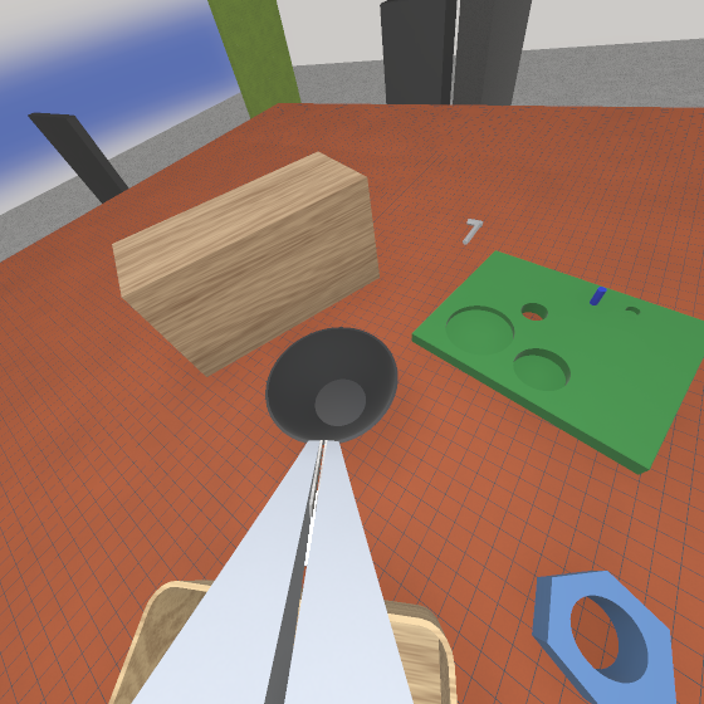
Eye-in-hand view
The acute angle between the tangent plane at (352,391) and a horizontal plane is 0°.
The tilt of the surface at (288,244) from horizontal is 90°.
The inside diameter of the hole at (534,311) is 18 millimeters.
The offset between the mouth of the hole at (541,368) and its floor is 8 millimeters.
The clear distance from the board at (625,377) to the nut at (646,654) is 59 millimeters.
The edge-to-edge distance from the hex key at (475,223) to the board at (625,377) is 31 millimeters.
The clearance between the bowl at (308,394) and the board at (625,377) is 38 millimeters.
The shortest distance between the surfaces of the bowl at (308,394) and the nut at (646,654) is 98 millimeters.
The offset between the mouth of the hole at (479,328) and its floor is 5 millimeters.
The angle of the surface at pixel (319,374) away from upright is 41°.
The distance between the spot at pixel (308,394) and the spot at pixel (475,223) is 240 millimeters.
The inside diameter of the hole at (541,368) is 32 millimeters.
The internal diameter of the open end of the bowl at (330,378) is 81 millimeters.
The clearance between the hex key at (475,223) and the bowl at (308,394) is 160 millimeters.
